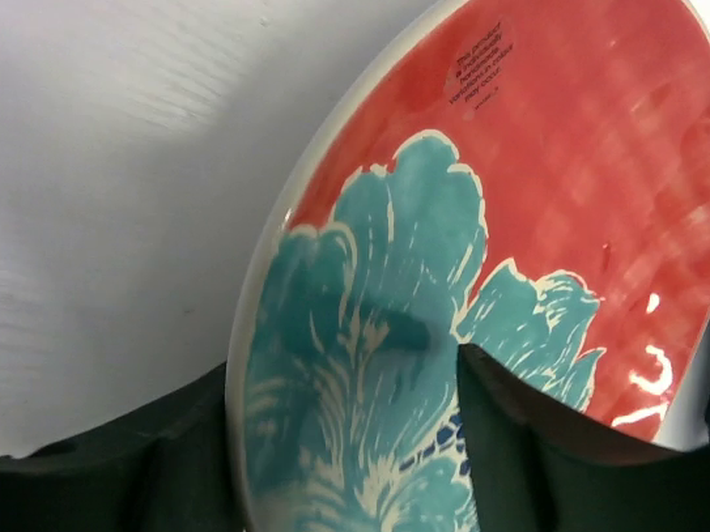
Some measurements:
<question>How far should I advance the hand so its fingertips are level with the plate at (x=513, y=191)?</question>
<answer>1.6 in</answer>
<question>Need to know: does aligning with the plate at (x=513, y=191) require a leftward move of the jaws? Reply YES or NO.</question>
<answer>NO</answer>
